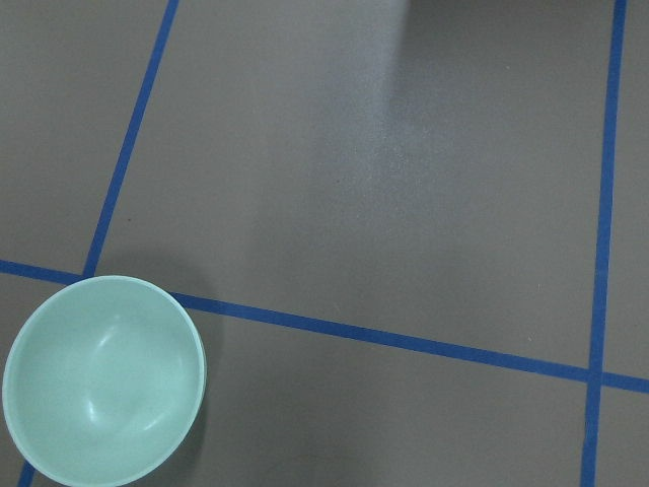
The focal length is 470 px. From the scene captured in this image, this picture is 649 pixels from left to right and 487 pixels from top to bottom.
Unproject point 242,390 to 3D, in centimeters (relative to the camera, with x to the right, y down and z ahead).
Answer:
(-6.2, 11.3, 35.5)

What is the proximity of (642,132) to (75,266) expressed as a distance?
1.573ft

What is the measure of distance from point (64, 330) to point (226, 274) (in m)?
0.122

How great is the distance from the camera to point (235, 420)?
351 mm

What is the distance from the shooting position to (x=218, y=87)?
41.1 cm

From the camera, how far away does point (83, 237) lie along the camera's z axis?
0.386m

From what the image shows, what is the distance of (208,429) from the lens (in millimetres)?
350

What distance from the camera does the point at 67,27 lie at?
430mm

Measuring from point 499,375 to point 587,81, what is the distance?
0.259 meters

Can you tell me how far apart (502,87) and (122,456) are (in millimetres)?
411

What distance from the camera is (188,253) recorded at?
380 mm

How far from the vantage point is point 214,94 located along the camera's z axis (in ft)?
1.343

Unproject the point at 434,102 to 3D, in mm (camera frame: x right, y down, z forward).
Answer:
(94, -118, 399)

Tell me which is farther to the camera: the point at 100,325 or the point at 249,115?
the point at 249,115

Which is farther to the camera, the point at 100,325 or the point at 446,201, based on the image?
the point at 446,201

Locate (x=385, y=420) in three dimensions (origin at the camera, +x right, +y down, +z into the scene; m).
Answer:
(0.045, 0.132, 0.346)

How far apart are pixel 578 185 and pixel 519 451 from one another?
8.35 inches

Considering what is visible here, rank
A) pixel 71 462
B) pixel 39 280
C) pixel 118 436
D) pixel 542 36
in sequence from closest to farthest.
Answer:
pixel 71 462, pixel 118 436, pixel 39 280, pixel 542 36

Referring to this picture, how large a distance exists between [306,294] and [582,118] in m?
0.273

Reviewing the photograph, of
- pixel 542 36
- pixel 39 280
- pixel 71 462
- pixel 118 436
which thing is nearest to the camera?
pixel 71 462

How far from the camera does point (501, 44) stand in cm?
40.8

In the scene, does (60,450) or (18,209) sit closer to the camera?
(60,450)

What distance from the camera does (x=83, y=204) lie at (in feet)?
1.287
